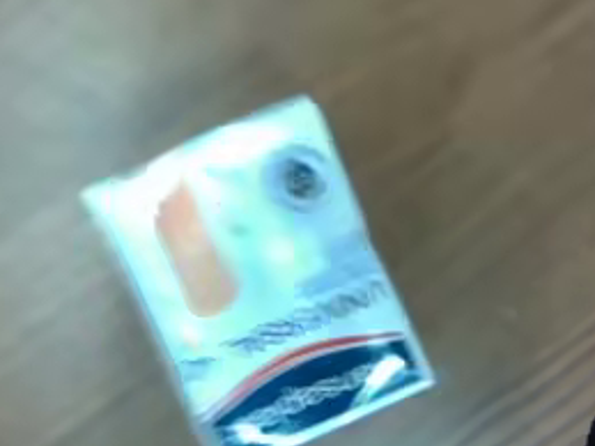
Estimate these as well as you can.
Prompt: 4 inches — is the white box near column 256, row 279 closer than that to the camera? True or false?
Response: False

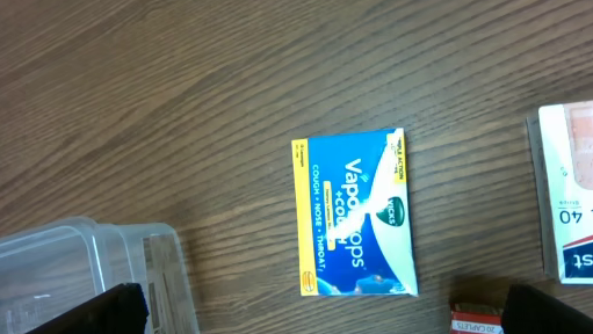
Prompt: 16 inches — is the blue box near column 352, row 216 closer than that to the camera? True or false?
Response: True

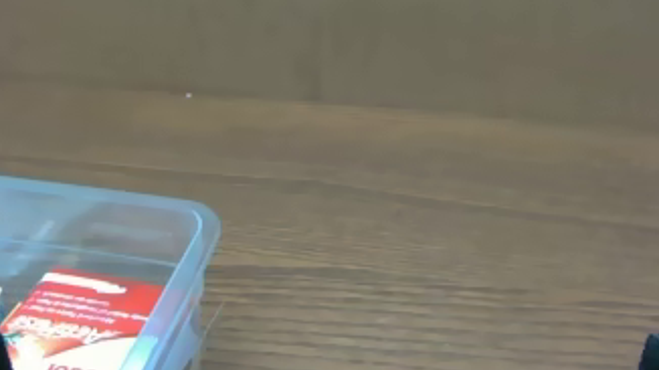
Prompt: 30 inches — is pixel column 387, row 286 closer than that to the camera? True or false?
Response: True

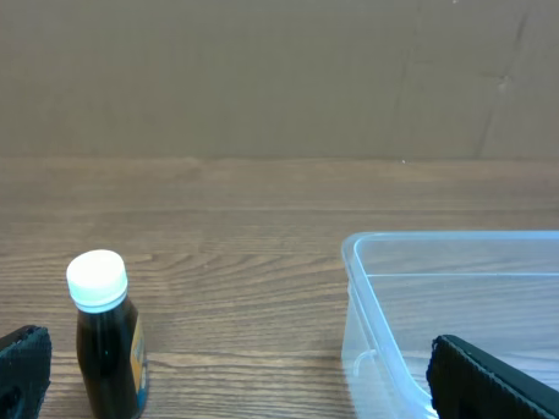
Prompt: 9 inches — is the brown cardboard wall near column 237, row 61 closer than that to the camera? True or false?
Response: False

